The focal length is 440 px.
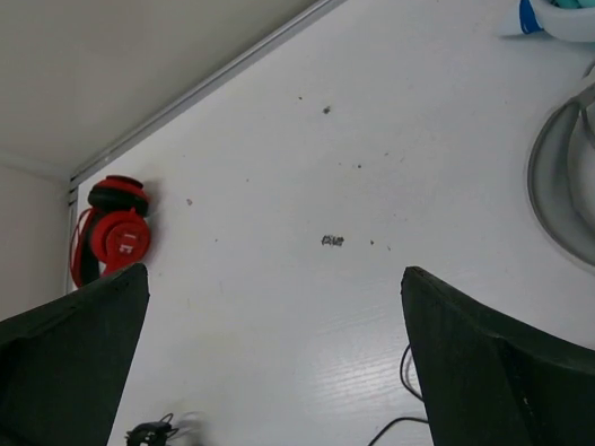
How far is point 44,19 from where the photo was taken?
584 millimetres

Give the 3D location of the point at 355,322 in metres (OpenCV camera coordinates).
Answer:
(0.059, 0.103, 0.461)

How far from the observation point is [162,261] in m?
0.670

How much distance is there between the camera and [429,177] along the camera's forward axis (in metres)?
0.452

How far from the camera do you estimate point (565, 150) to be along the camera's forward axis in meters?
0.354

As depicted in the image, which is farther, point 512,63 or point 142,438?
point 142,438

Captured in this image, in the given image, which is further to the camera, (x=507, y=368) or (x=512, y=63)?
(x=512, y=63)

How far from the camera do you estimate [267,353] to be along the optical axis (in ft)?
1.692

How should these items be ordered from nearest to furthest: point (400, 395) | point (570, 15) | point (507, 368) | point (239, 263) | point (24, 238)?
point (507, 368) → point (570, 15) → point (400, 395) → point (239, 263) → point (24, 238)

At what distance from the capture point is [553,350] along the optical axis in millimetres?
79

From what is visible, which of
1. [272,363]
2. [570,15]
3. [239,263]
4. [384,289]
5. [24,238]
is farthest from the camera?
[24,238]

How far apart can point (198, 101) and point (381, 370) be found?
511mm

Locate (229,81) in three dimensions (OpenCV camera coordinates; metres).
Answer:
(-0.105, -0.219, 0.682)

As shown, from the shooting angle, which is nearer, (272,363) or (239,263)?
(272,363)

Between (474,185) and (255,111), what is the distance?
33.3 centimetres

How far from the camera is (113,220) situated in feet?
2.108

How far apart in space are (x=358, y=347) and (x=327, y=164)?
213 mm

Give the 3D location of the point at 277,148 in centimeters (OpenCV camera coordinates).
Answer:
(-2.7, -9.9, 58.7)

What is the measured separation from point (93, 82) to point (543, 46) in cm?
63.8

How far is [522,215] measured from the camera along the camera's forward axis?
15.44 inches

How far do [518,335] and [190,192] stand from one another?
623 millimetres

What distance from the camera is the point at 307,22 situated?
0.615 metres

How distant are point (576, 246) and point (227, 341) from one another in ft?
1.290
